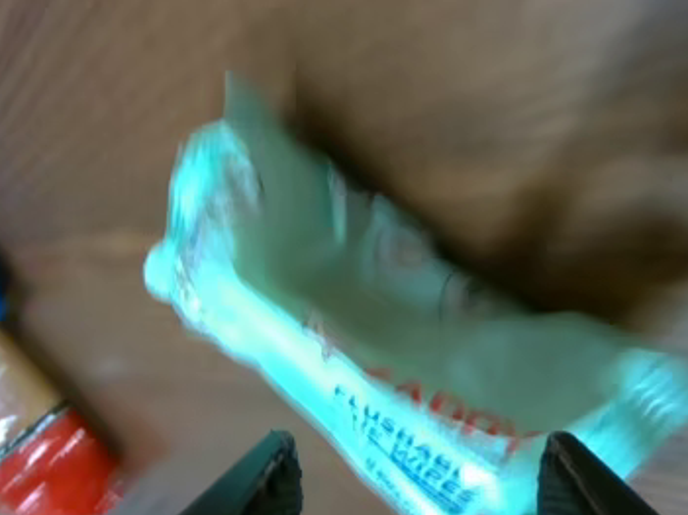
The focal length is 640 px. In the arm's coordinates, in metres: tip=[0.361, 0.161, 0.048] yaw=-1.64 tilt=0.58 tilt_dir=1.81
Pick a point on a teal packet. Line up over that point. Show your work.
Teal packet: at (436, 378)
Spot straight below the gripper: (560, 268)
Error right in the image ≈ -0.009 m
Error up in the image ≈ -0.008 m
Image right, in the arm's axes = (cos(yaw), sin(yaw)) = (cos(-1.64), sin(-1.64)) = (-0.069, -0.998)
Image up, in the arm's axes = (-sin(yaw), cos(yaw)) = (0.998, -0.069)
Move = error right * image right + error up * image up = -0.009 * (-0.069, -0.998) + (-0.008) * (0.998, -0.069) = (-0.007, 0.010) m
Goal = tip + move = (0.361, 0.161) + (-0.007, 0.010) = (0.354, 0.171) m
Length of the move = sqrt((-0.007)^2 + 0.010^2) = 0.012 m
Already lined up (within 0.02 m)? 0.012 < 0.02, so yes
